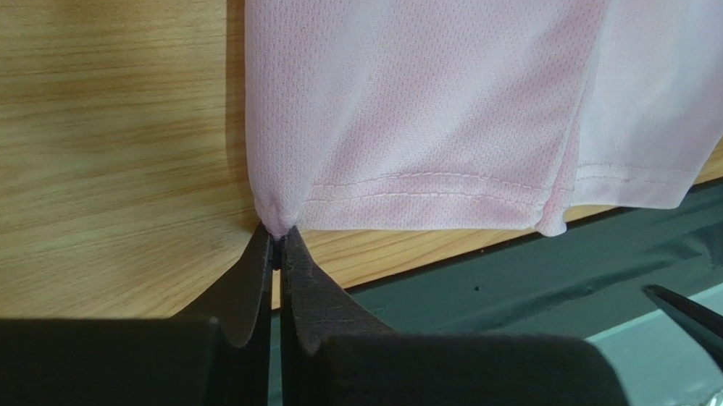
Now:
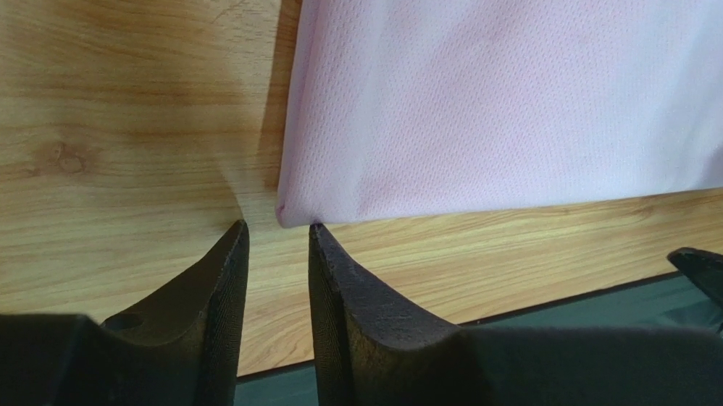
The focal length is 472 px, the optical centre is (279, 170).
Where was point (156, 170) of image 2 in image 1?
[33, 49]
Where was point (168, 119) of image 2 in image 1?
out of view
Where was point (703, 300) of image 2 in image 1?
out of view
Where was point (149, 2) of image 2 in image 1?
out of view
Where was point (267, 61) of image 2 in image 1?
out of view
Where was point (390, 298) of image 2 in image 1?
on the gripper
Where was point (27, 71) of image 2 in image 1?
out of view
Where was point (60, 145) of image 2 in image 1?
out of view
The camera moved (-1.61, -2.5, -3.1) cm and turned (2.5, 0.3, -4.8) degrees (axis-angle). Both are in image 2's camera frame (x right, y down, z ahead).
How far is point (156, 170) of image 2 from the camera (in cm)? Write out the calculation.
In image 1: (33, 49)
Lens distortion: small
Without the rotation = (33, 49) rotated by (-2.5, -0.3, 4.8) degrees = (43, 50)
Shift in y = 50 - 170 = -120 px
Pixels from centre = 50 - 170 = -120 px
Depth = (focal length * move down - pixels from centre * move ahead) / shift = (472 * (-2.5) - (-120) * (-3.1)) / (-120) = (-1180 - 372) / (-120) = -1552 / (-120) = 12.9 cm
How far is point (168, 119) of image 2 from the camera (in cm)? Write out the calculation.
In image 1: out of view, so can't triangulate
Estimated depth ~ 12.2 cm
